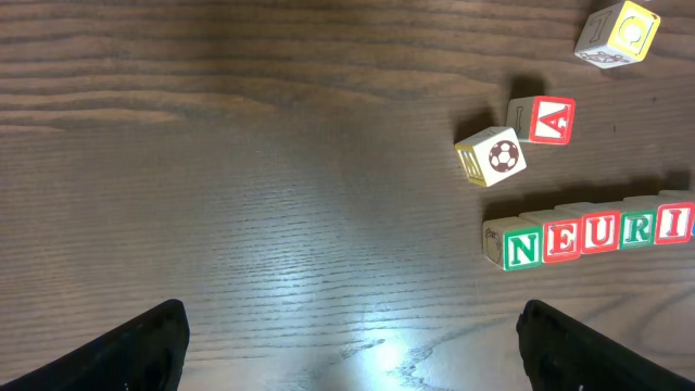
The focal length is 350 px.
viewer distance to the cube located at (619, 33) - 227mm
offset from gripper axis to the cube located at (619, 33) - right 176mm, then up 68mm
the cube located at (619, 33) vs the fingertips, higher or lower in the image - higher
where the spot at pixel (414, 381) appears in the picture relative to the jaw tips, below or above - below
